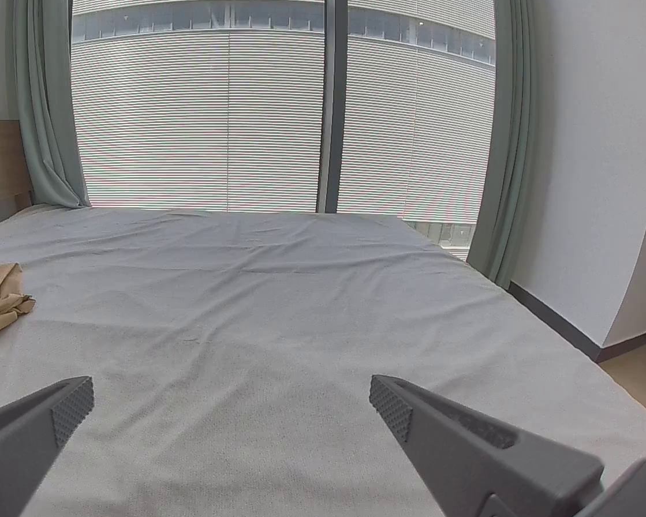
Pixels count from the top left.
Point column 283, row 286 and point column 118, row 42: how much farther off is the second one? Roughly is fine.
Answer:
25 cm
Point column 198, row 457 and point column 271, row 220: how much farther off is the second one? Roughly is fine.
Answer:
98 cm
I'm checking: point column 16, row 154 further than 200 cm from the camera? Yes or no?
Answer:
No
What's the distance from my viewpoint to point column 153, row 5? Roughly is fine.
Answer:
99 cm
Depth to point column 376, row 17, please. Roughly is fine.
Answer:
127 cm
